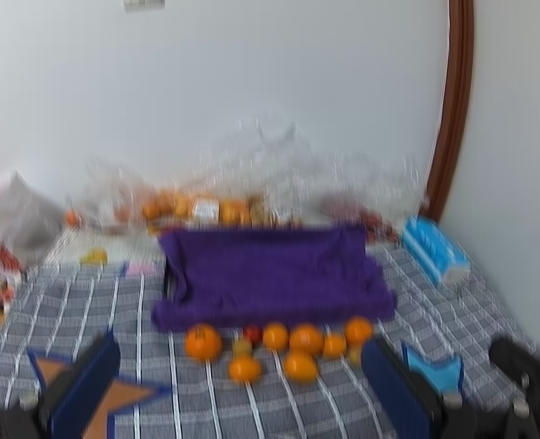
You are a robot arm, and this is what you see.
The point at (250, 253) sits 504 millimetres from the camera.
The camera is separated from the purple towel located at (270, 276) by 456 millimetres.
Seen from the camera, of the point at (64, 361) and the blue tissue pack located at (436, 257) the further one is the blue tissue pack located at (436, 257).
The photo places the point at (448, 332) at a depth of 373 millimetres.
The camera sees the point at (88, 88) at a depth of 499 millimetres.
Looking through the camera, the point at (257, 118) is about 621 millimetres away.
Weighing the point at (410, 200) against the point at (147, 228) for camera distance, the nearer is the point at (147, 228).
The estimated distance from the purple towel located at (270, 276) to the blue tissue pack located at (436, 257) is 323 millimetres.
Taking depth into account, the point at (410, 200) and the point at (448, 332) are 387 millimetres apart.
